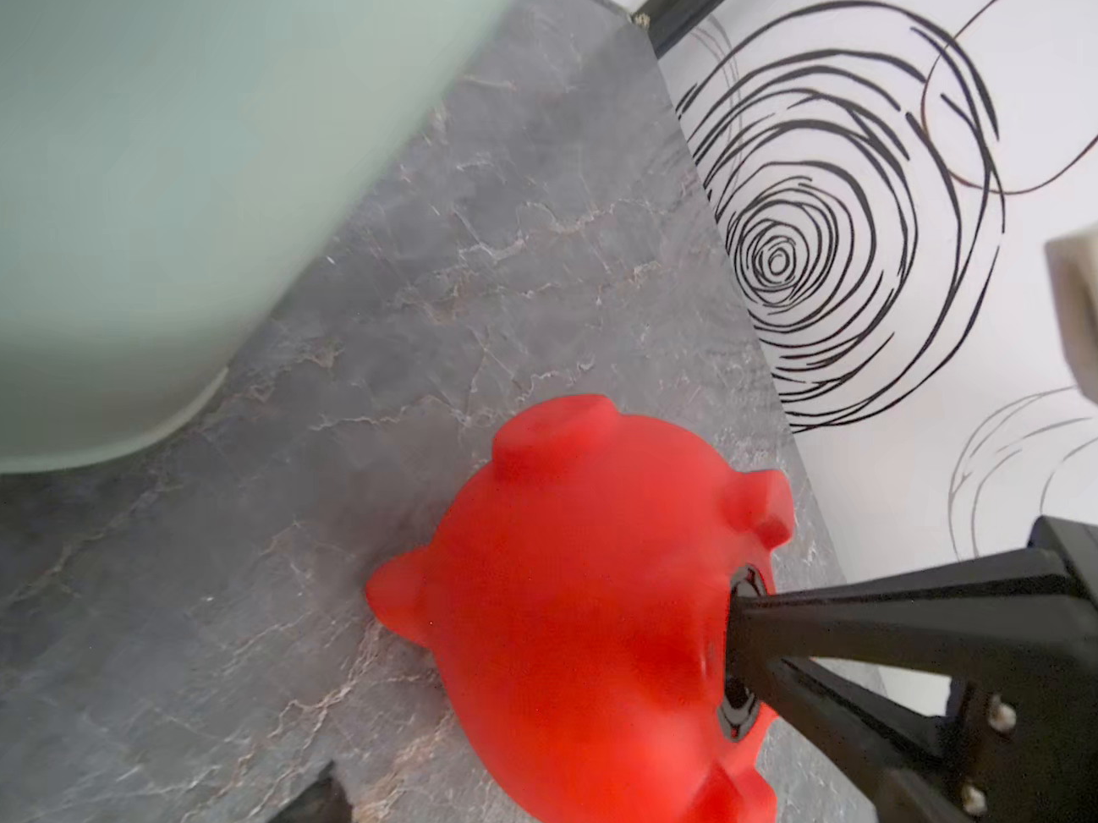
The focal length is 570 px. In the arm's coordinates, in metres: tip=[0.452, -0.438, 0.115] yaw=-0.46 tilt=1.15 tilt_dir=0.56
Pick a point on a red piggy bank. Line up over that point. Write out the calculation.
Red piggy bank: pixel (562, 597)
Spot straight below the gripper: (325, 773)
Offset right in the picture ≈ 0.009 m
Offset up in the picture ≈ 0.036 m
Picture right, in the arm's axes = (cos(yaw), sin(yaw)) = (cos(-0.46), sin(-0.46)) = (0.896, -0.444)
Picture up, in the arm's axes = (-sin(yaw), cos(yaw)) = (0.444, 0.896)
Move = offset right · picture right + offset up · picture up = 0.009 · (0.896, -0.444) + 0.036 · (0.444, 0.896) = (0.024, 0.028) m
Goal = tip + move = (0.452, -0.438) + (0.024, 0.028) = (0.476, -0.410) m
Distance to move = √(0.024² + 0.028²) = 0.037 m
Lined up to begin with (within 0.02 m)? 0.037 ≥ 0.02, so no
